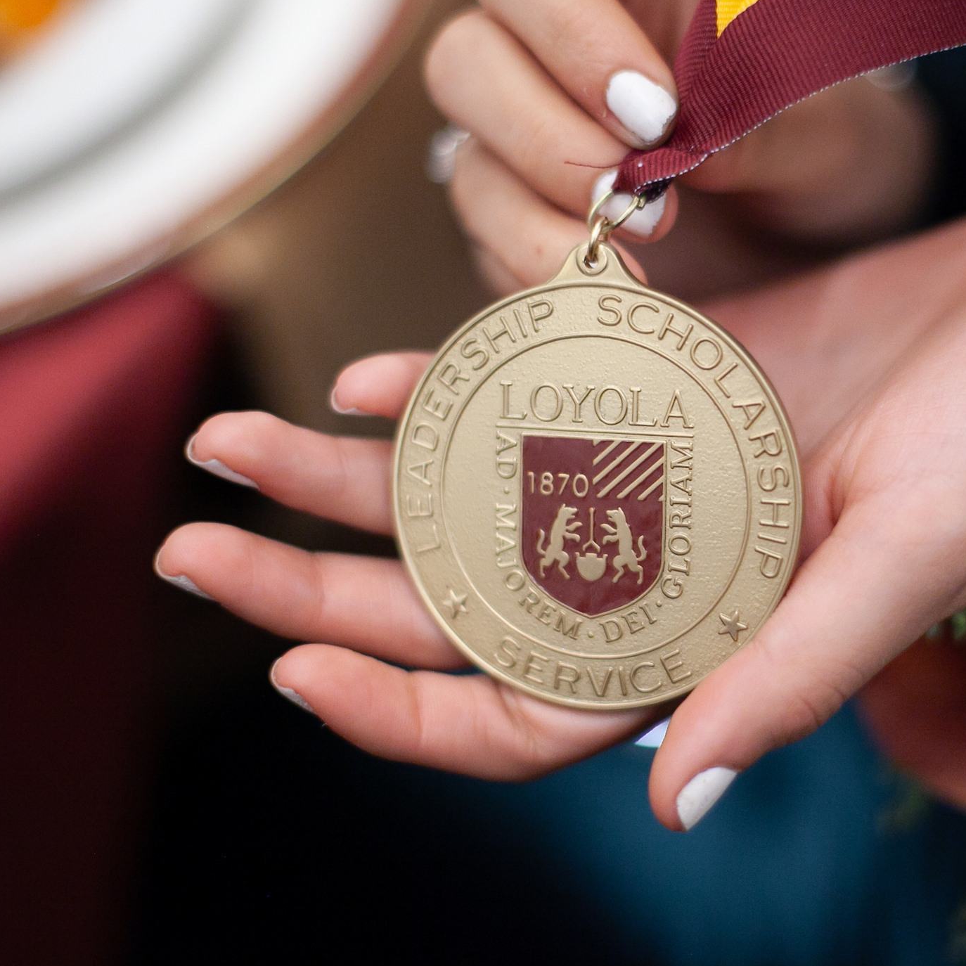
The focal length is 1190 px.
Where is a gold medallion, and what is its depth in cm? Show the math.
Pixel: (597, 488)
Edge pixels: (570, 256), (638, 704)
Apparent span = sqrt((638 - 570)**2 + (704 - 256)**2) = 453 px
Physical span ~ 6.9 cm
Distance = focal length * physical span / apparent span = 1190 * 6.9 / 453 = 18.1 cm
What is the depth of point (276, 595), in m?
0.176
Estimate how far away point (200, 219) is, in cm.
21.0
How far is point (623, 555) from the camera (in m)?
0.180
